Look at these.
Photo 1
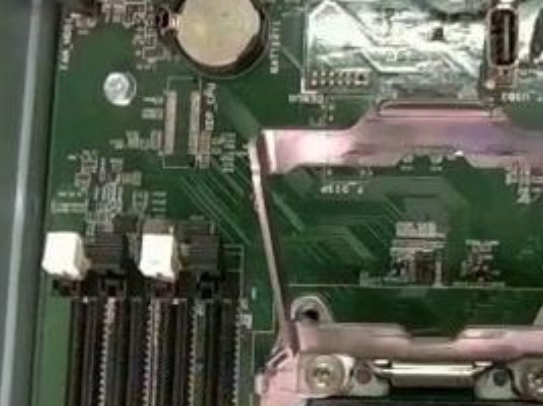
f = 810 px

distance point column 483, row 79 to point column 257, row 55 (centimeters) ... 5.3
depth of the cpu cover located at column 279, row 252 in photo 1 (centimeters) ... 18.3
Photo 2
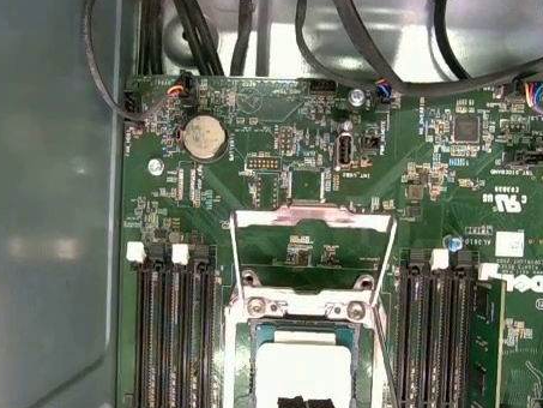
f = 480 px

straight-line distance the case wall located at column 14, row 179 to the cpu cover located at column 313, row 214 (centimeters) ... 12.4
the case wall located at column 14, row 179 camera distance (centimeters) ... 14.8
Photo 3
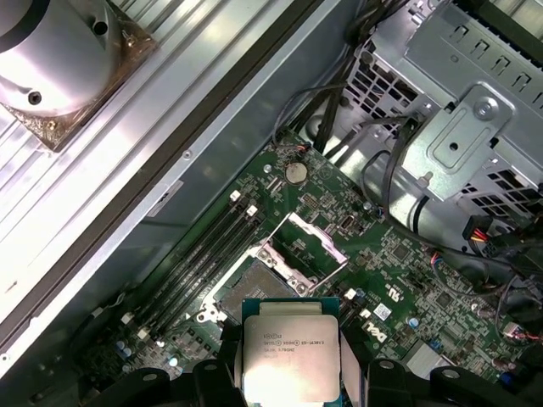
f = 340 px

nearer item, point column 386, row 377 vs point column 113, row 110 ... point column 386, row 377
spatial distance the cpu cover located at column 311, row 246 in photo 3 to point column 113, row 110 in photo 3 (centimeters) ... 25.1
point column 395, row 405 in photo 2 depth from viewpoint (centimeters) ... 21.6
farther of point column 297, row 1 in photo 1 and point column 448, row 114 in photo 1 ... point column 297, row 1 in photo 1
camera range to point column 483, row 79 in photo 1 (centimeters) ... 18.1
